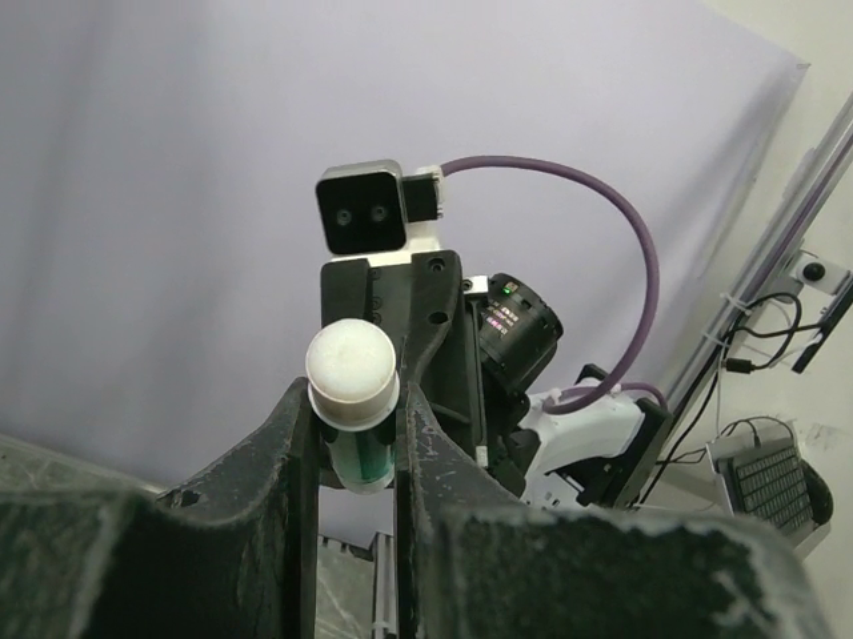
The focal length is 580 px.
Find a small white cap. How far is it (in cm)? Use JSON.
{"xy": [352, 353], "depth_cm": 11.2}
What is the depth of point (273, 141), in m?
0.727
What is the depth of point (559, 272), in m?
0.818
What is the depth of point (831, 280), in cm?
70.5
